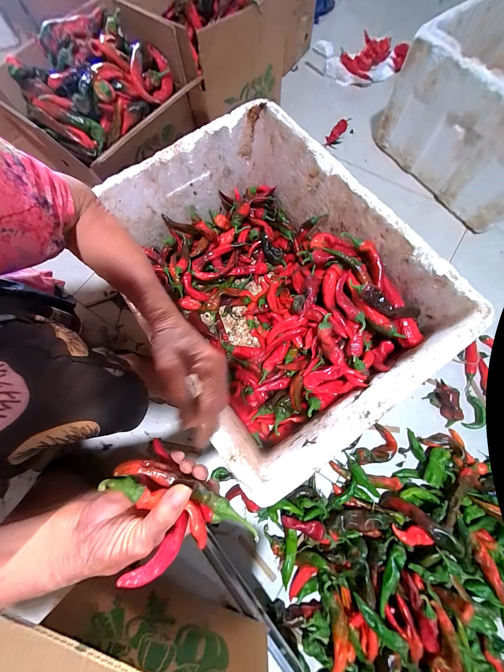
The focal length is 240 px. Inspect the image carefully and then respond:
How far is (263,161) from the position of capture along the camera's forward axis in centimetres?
56.5

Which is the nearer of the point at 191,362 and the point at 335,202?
the point at 191,362

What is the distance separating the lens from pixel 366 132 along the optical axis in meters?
0.776

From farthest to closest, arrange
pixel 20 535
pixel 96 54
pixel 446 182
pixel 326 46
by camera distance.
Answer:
1. pixel 326 46
2. pixel 446 182
3. pixel 96 54
4. pixel 20 535

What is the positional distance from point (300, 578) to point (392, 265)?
627 mm

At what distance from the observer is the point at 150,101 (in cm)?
48.3

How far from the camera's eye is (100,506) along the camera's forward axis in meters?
0.243

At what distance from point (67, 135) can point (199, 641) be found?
2.817 feet

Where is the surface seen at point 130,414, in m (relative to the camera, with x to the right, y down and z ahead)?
(-0.147, 0.094, 0.296)

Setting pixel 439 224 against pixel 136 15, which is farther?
pixel 439 224

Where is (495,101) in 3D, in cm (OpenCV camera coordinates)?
(56.0, -54.1, 54.2)

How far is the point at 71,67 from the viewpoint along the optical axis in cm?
43.8

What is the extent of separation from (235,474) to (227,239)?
501 millimetres

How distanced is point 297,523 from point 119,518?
0.376 metres

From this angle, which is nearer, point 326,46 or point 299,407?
point 299,407

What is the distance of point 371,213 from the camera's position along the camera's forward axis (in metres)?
0.417

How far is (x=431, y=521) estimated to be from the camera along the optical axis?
0.432 meters

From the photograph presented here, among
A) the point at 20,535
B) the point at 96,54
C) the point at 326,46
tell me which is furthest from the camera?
the point at 326,46

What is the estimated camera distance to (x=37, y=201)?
0.240m

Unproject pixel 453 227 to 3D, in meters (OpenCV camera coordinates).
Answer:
(0.586, -0.317, 0.691)

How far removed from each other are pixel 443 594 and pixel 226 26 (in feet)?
4.246

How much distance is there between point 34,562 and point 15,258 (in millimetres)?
271

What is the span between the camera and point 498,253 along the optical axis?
676mm
